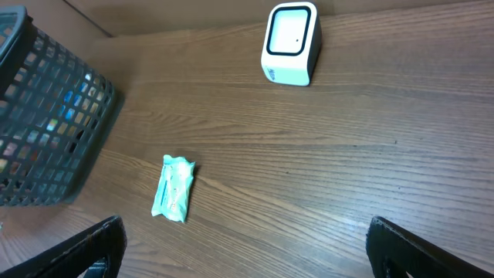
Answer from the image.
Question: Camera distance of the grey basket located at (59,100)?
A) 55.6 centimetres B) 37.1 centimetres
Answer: A) 55.6 centimetres

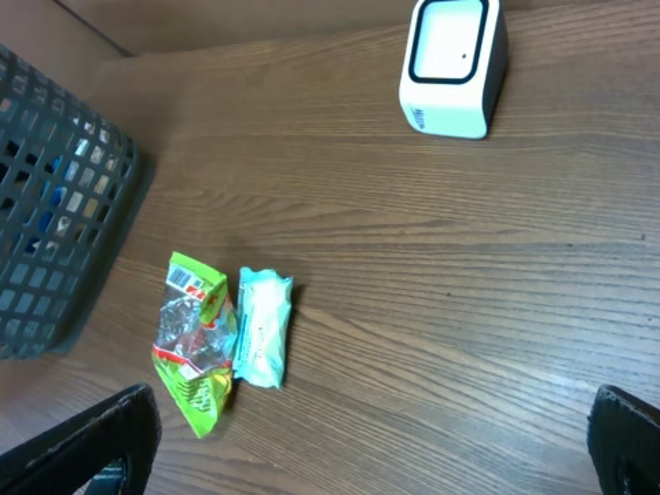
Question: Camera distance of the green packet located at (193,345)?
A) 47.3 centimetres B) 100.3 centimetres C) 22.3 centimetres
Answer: A) 47.3 centimetres

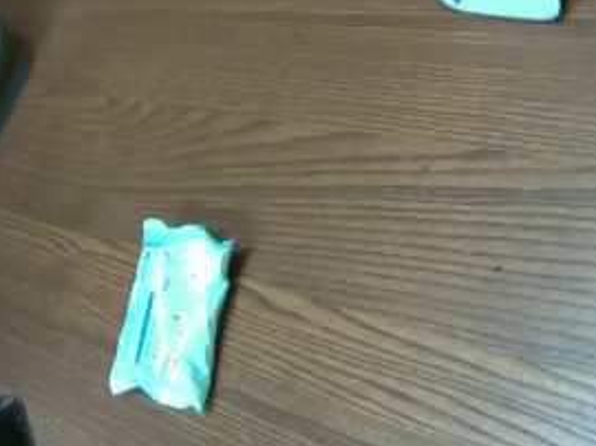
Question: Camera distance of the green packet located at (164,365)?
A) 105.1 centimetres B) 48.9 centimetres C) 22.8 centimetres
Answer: B) 48.9 centimetres

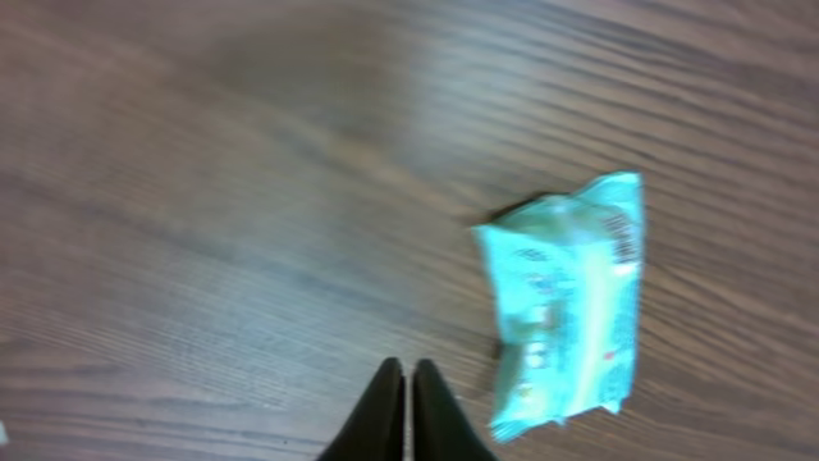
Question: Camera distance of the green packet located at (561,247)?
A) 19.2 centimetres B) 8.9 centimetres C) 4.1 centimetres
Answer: A) 19.2 centimetres

